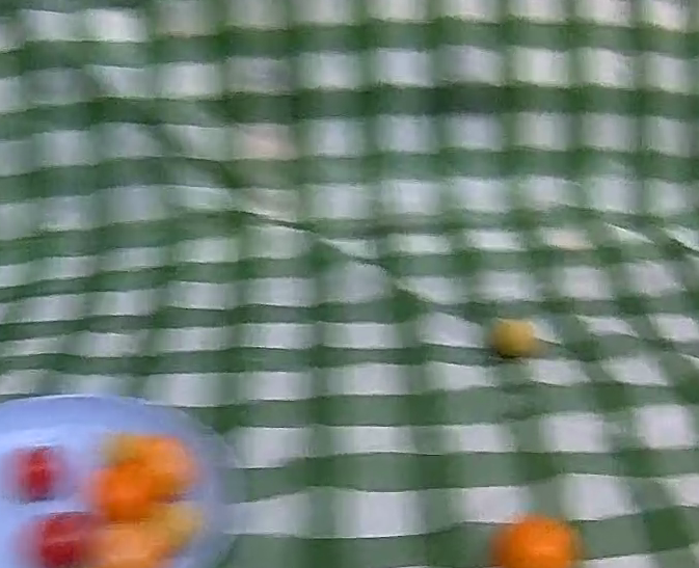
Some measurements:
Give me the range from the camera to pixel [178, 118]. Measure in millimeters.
651 mm
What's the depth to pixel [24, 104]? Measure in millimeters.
637 mm
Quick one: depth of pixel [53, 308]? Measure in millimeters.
585 mm
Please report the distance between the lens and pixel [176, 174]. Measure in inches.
25.9 in
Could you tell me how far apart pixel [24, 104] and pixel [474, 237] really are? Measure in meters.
0.407 m
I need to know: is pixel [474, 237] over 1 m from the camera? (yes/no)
no
